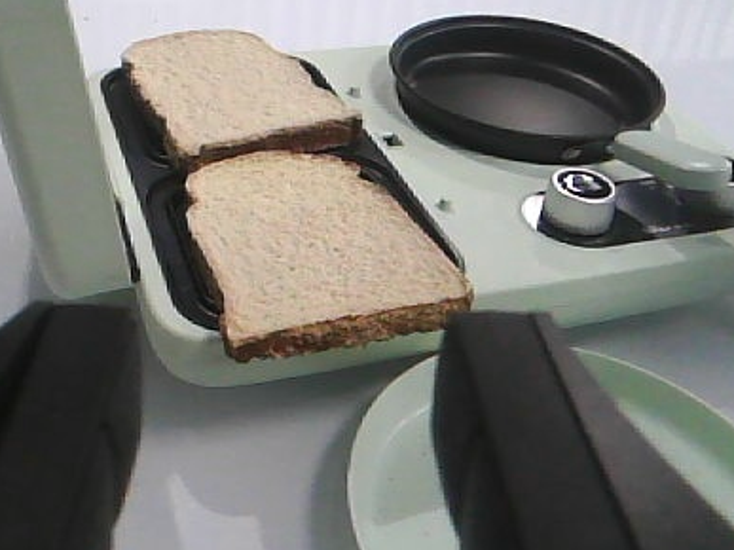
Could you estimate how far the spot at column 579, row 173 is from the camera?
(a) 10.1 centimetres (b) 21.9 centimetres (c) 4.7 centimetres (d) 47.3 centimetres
d
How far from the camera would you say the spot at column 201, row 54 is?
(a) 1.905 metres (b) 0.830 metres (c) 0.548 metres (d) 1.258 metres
c
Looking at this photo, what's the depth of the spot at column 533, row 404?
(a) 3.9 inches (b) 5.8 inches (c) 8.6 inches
a
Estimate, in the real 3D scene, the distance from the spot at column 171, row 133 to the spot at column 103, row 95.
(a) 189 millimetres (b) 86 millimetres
b
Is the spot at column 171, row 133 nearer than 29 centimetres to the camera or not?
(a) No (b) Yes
a
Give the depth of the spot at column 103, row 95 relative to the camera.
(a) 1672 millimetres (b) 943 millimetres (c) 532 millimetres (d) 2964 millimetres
c
